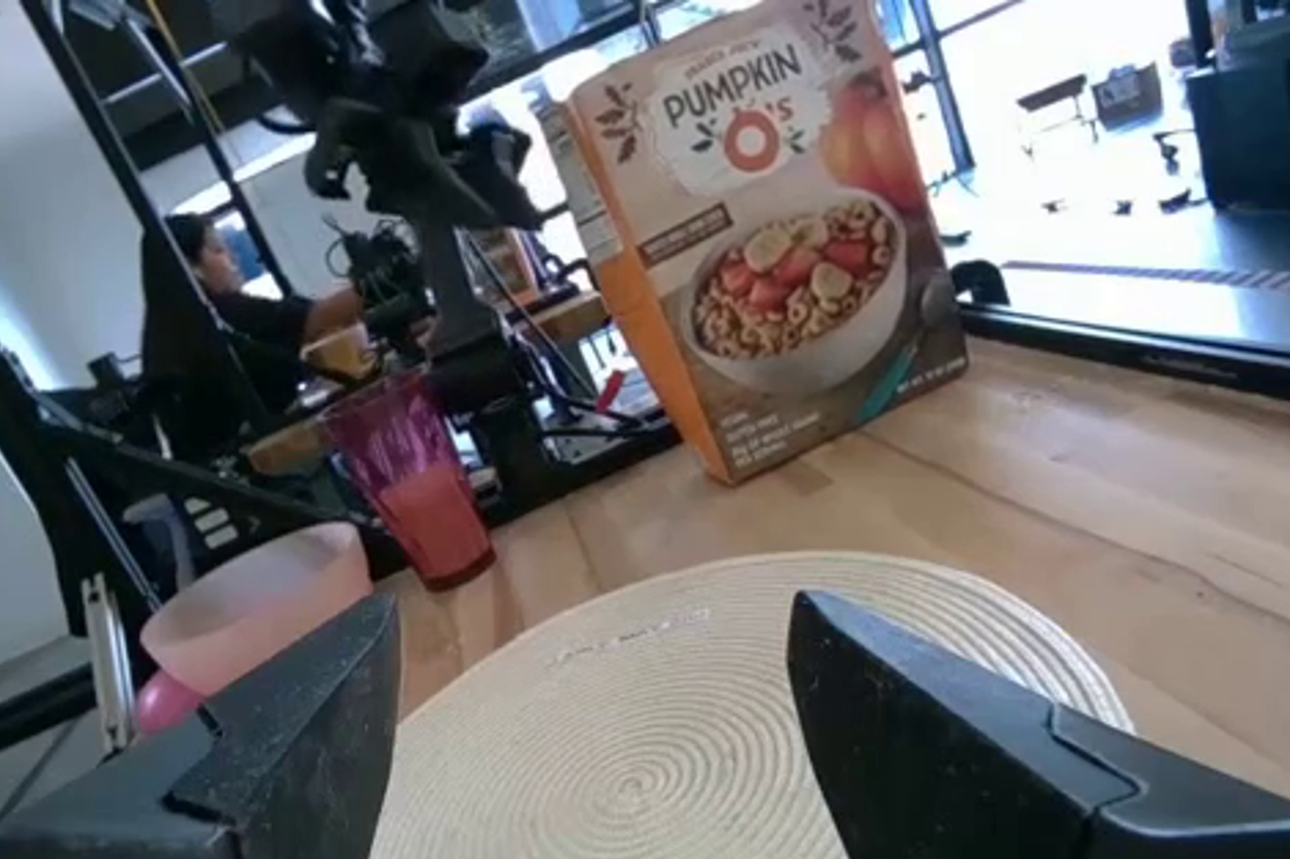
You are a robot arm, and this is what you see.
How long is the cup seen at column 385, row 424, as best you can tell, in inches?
6.4 inches.
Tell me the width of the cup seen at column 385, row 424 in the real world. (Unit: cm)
I'd estimate 7.4 centimetres.
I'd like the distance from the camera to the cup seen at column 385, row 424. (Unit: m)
The cup seen at column 385, row 424 sits about 0.660 metres away.
